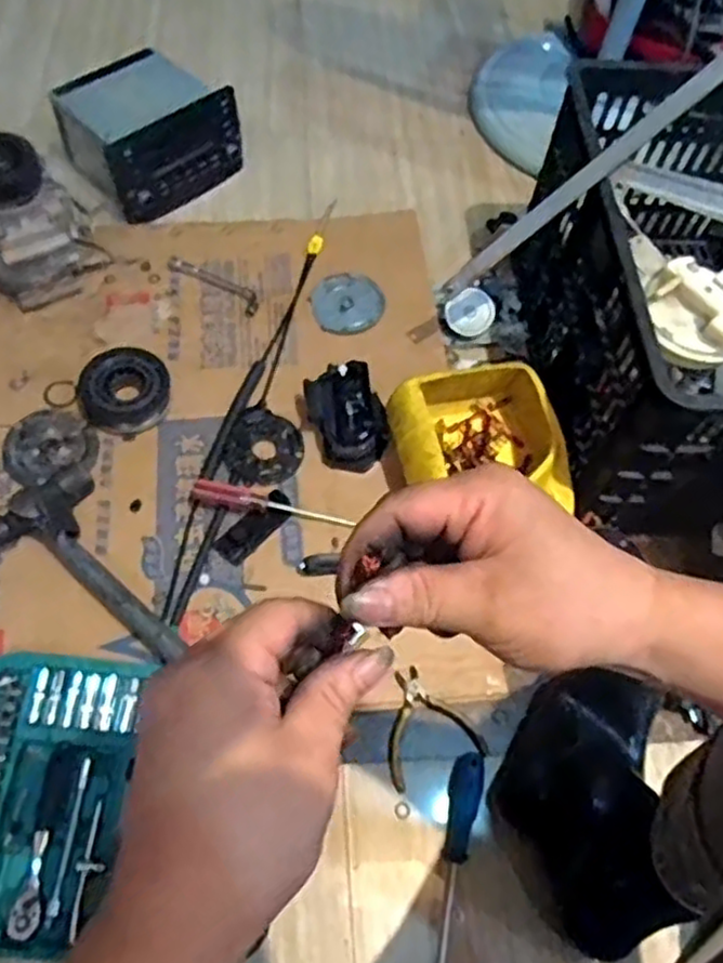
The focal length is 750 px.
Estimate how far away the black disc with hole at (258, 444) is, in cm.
88.5
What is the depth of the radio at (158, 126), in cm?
109.6
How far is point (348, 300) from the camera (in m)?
0.998
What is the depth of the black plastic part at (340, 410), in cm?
88.6
